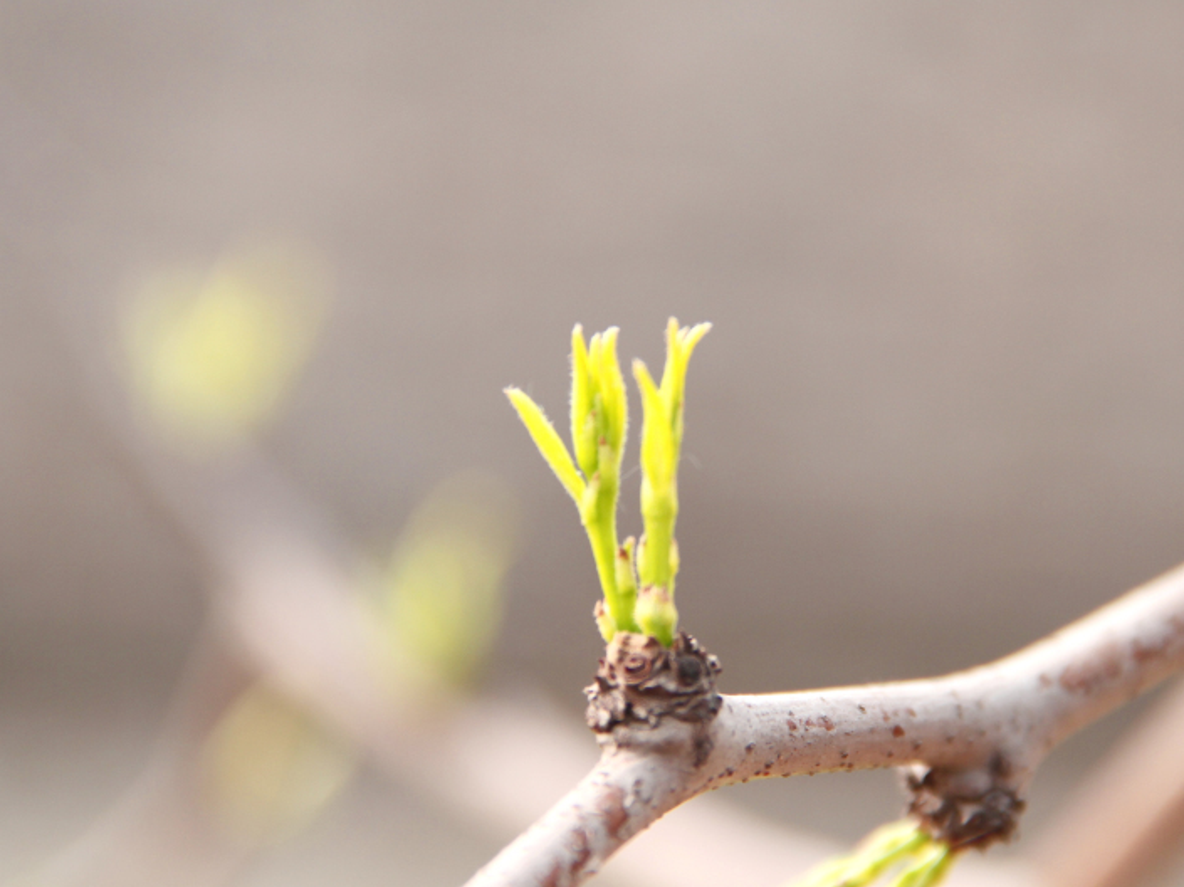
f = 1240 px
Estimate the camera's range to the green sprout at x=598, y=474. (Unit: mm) 78
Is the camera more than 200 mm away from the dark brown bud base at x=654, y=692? No
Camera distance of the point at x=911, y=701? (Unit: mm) 85
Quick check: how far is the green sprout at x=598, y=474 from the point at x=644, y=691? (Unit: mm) 14
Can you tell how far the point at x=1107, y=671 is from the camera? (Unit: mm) 89
